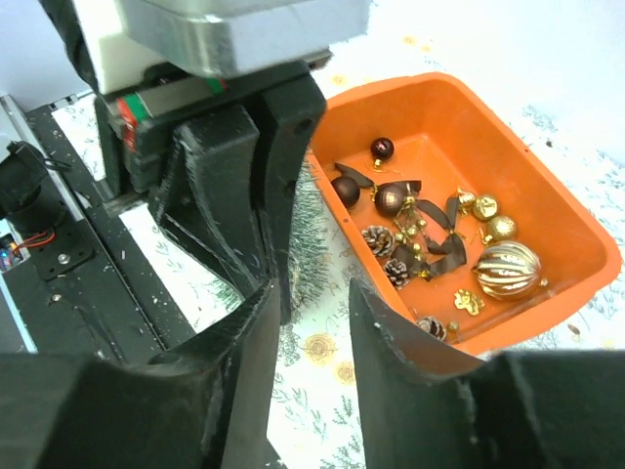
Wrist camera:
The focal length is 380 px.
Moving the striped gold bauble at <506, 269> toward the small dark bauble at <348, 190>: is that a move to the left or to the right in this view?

Left

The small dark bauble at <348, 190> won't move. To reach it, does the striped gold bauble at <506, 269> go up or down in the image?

Up

